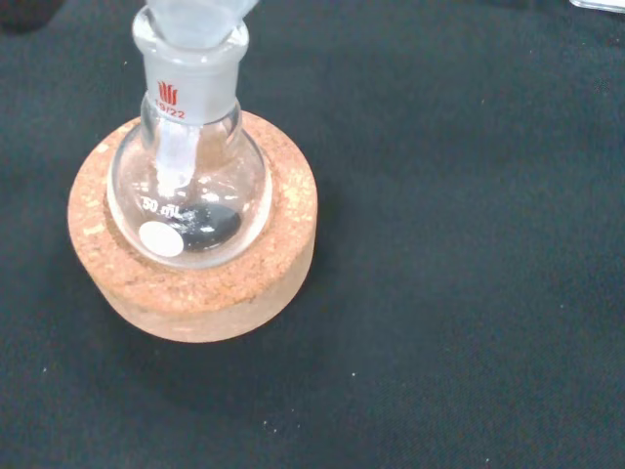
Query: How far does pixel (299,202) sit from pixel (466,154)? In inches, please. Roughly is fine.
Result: about 4 inches
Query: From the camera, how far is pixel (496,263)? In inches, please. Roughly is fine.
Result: about 11 inches
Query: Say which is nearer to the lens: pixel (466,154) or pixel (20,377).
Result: pixel (20,377)
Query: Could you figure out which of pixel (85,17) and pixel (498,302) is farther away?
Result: pixel (85,17)
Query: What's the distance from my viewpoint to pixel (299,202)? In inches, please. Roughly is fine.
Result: about 10 inches
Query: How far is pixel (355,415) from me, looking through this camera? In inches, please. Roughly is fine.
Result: about 10 inches
